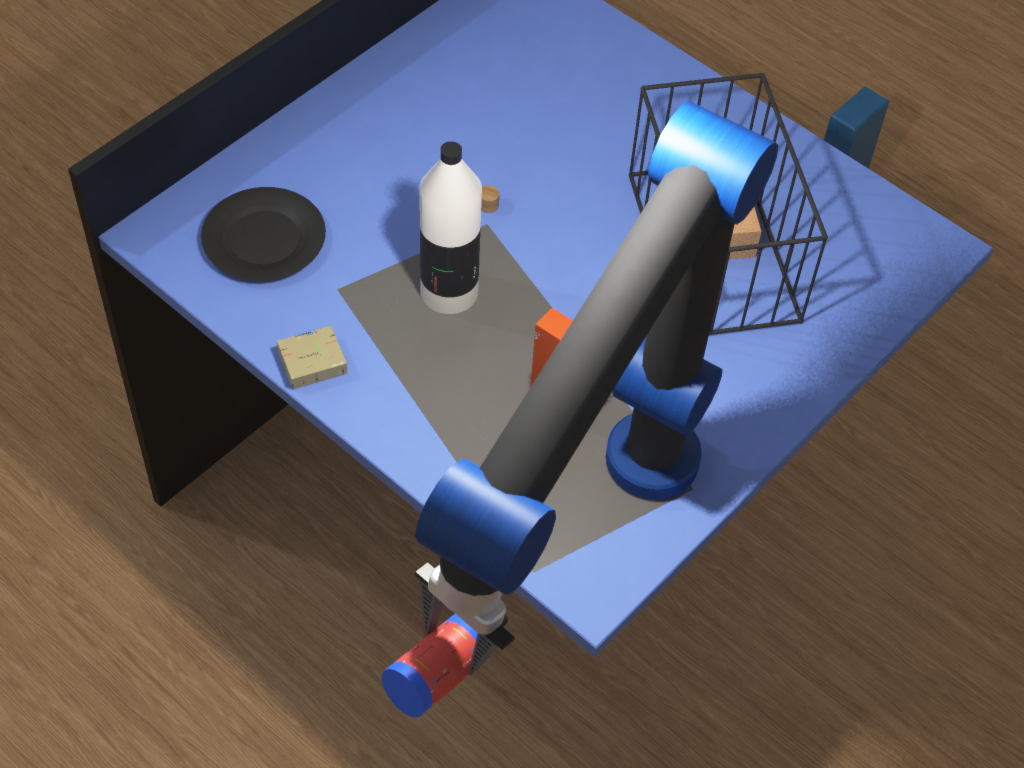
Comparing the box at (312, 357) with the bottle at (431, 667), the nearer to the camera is the bottle.
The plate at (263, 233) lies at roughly 2.59 metres from the camera.
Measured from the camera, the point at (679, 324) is 2.06 metres away.
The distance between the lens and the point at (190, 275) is 2.54 metres.
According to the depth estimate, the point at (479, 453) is 2.37 metres from the camera.
